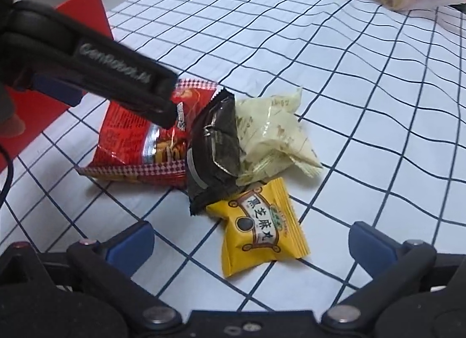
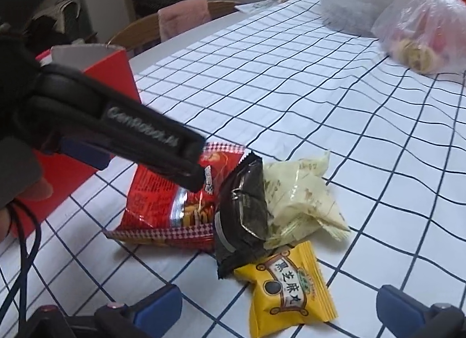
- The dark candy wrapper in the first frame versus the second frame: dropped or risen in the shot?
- Risen.
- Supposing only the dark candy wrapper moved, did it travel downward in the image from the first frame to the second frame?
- Yes.
